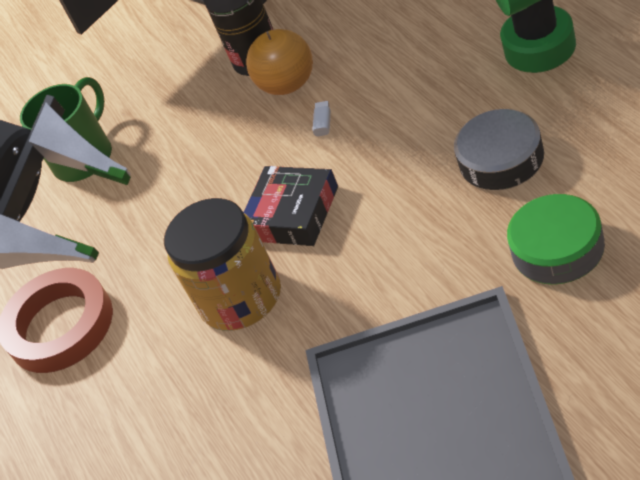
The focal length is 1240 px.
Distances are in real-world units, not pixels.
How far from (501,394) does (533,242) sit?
0.478 feet

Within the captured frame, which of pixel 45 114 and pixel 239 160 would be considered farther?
pixel 239 160

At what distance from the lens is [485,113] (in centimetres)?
123.9

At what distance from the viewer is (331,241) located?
4.049ft

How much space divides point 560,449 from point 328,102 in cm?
51.2

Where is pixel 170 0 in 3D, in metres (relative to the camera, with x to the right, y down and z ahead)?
(-0.191, -0.305, 1.585)

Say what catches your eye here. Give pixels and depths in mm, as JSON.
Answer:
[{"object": "jar", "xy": [222, 264], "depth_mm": 1128}, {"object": "box", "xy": [291, 204], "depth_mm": 1244}]

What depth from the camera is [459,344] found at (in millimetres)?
1105

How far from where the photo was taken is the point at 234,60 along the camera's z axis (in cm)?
143.0

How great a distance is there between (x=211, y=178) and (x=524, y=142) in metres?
0.35

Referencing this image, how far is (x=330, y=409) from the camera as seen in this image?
109.9cm

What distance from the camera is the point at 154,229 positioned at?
1.32m

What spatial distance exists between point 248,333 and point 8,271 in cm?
31.3

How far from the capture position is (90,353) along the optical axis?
4.033ft

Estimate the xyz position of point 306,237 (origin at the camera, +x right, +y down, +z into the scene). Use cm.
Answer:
(-1.3, -0.2, 122.8)

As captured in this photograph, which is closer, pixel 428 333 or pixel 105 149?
pixel 428 333

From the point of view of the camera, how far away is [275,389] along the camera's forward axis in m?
1.14

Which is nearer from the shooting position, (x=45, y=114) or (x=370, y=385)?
(x=45, y=114)
